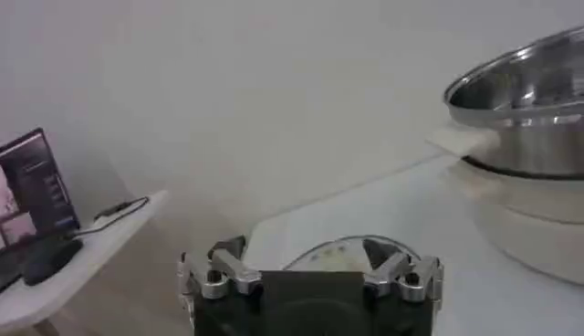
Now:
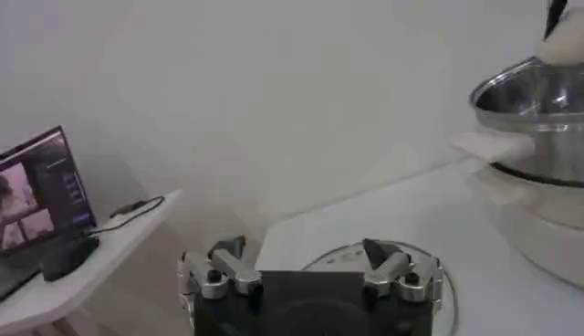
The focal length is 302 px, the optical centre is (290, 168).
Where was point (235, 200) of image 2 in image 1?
[222, 199]
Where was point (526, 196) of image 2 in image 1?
[495, 189]
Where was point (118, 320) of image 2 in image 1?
[105, 324]
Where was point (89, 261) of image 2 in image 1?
[72, 263]
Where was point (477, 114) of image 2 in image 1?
[450, 110]
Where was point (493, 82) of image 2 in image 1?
[466, 80]
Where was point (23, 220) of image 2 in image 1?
[4, 224]
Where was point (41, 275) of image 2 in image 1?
[22, 279]
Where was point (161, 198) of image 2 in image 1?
[146, 199]
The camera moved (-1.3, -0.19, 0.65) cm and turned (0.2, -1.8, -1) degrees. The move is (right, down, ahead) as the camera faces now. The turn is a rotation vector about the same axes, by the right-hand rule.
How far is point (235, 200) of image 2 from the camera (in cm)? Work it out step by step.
Same point in image 1: (222, 199)
Lens distortion: small
Corrected for the turn = (222, 199) rotated by (-0.2, 1.8, 1) degrees = (231, 199)
Parallax in x = 231 - 235 = -4 px, too small to triangulate
Depth ≈ 83.2 cm
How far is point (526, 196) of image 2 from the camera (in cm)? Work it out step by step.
Same point in image 1: (495, 189)
Lens distortion: small
Corrected for the turn = (495, 189) rotated by (-0.2, 1.8, 1) degrees = (509, 194)
Parallax in x = 509 - 526 = -17 px
Pixels from centre = 509 - 290 = 219 px
Depth = (focal length * move right - pixels from centre * move ahead) / parallax = (302 * (-1.3) - 219 * 0.65) / (-17) = (-392.6 - 142.35) / (-17) = -534.95 / (-17) = 31.5 cm
